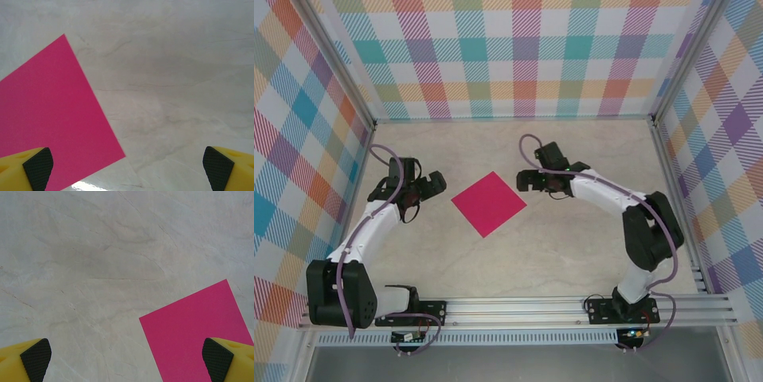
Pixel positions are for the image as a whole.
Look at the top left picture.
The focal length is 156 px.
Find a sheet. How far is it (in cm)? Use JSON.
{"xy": [52, 115], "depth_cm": 21.7}
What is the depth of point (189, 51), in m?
0.179
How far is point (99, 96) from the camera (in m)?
0.202
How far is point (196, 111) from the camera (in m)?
0.171
